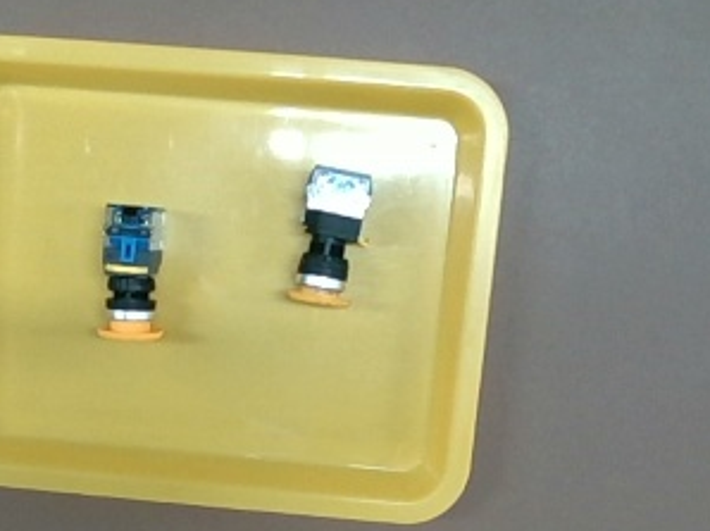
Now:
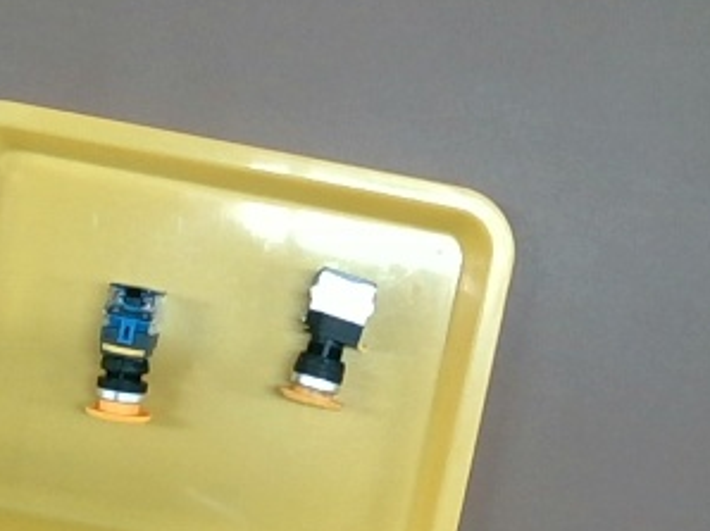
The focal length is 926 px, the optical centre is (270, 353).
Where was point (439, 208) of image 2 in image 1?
[428, 92]
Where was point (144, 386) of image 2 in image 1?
[152, 303]
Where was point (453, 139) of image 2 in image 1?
[436, 20]
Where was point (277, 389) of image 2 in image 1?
[284, 293]
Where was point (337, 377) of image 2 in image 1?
[341, 274]
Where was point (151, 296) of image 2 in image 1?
[148, 213]
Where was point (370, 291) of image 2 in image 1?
[365, 184]
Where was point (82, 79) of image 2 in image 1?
[57, 4]
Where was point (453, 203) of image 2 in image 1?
[442, 85]
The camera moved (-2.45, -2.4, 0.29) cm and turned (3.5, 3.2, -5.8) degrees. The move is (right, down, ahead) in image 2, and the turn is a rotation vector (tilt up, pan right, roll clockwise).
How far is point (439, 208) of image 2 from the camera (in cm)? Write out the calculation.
In image 1: (428, 92)
Lens distortion: small
Without the rotation = (428, 92) rotated by (-3.5, -3.2, 5.8) degrees = (395, 168)
Parallax in x = 395 − 439 = -44 px
Pixels from centre = 395 − 270 = 125 px
Depth = (focal length × move right − pixels from centre × move ahead) / parallax = (926 × (-2.45) − 125 × 0.29) / (-44) = (-2268.7 − 36.25) / (-44) = -2304.95 / (-44) = 52.4 cm
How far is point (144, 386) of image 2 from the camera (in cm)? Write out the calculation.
In image 1: (152, 303)
Lens distortion: small
Without the rotation = (152, 303) rotated by (-3.5, -3.2, 5.8) degrees = (102, 345)
Parallax in x = 102 − 144 = -42 px
Pixels from centre = 102 − 270 = -168 px
Depth = (focal length × move right − pixels from centre × move ahead) / parallax = (926 × (-2.45) − (-168) × 0.29) / (-42) = (-2268.7 − (-48.72)) / (-42) = -2219.98 / (-42) = 52.9 cm
